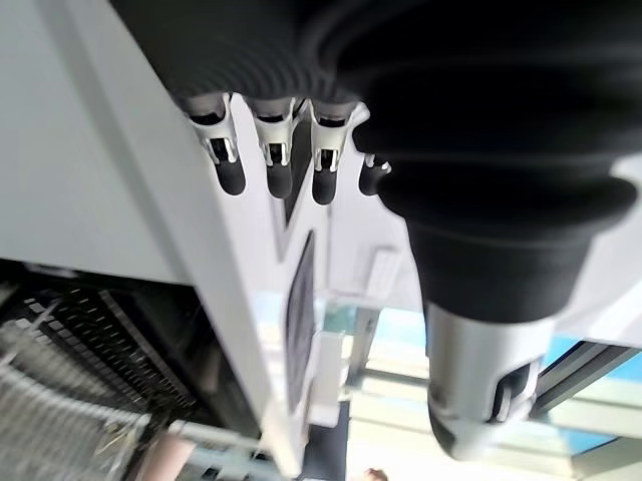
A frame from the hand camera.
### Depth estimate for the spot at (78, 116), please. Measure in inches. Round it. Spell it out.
Seven inches.

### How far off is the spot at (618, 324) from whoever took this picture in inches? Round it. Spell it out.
Thirty-five inches.

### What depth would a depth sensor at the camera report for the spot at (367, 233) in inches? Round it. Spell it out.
Thirty-five inches.

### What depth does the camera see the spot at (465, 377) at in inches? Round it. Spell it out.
Three inches.

